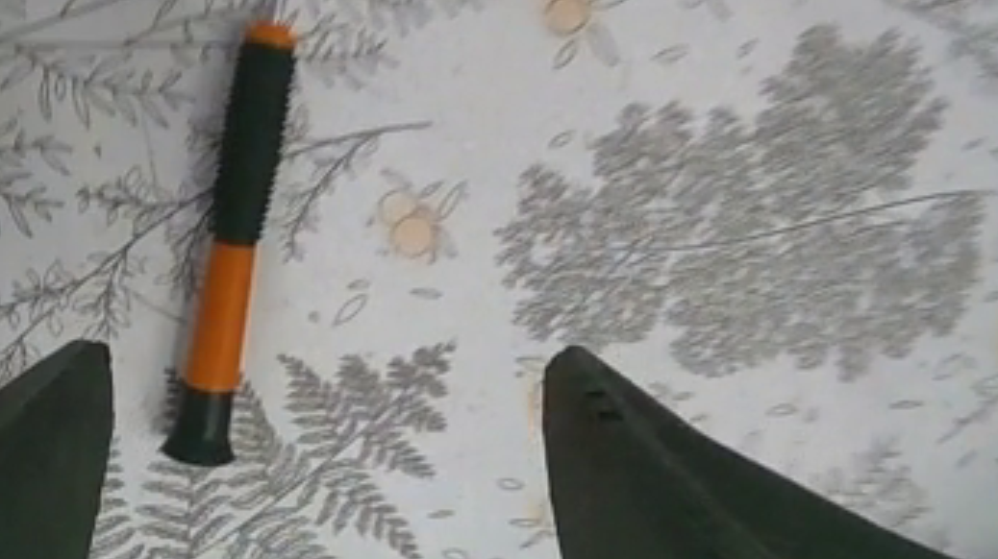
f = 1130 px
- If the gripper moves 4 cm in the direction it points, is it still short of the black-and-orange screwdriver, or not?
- Yep
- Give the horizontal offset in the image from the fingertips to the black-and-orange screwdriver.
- Looks like 1.4 cm left.
